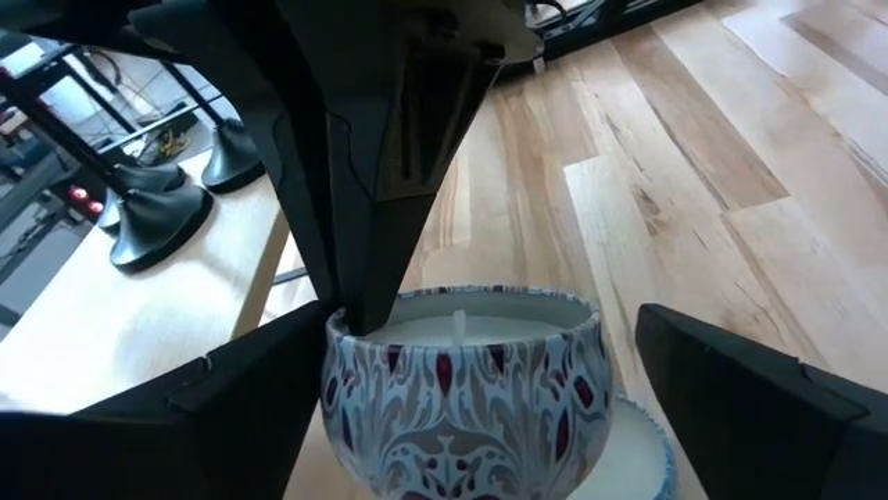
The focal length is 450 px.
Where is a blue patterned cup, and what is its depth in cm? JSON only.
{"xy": [466, 404], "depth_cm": 7.5}
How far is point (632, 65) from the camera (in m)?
0.47
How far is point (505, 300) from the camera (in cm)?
12.3
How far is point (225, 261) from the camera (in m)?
0.23
